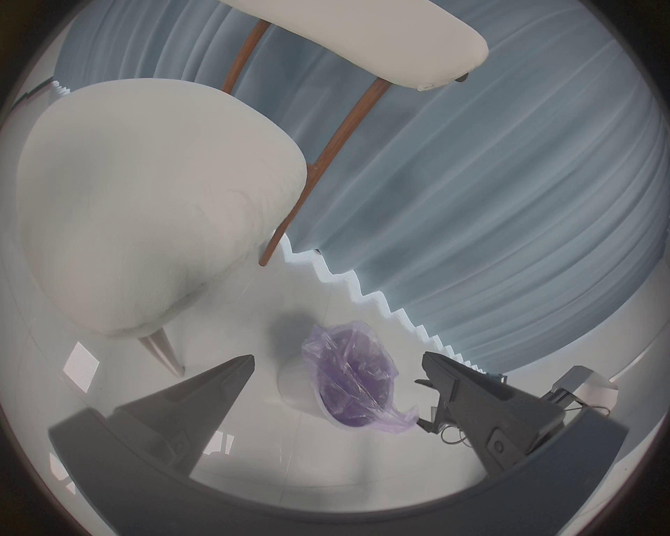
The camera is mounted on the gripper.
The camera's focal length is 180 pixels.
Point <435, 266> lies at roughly 74.4 centimetres from the camera.
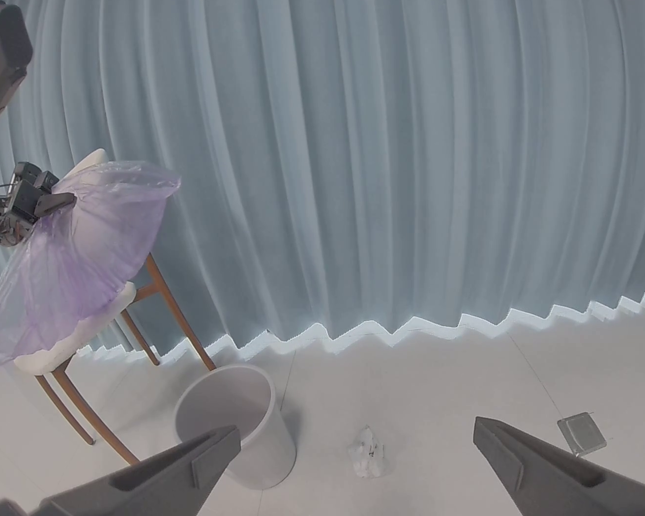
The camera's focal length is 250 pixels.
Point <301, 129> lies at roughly 61.4 centimetres from the camera.
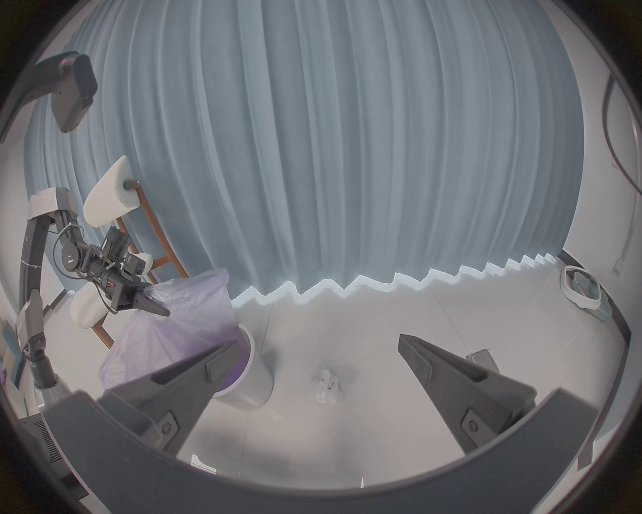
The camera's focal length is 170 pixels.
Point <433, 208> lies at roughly 61.3 centimetres from the camera.
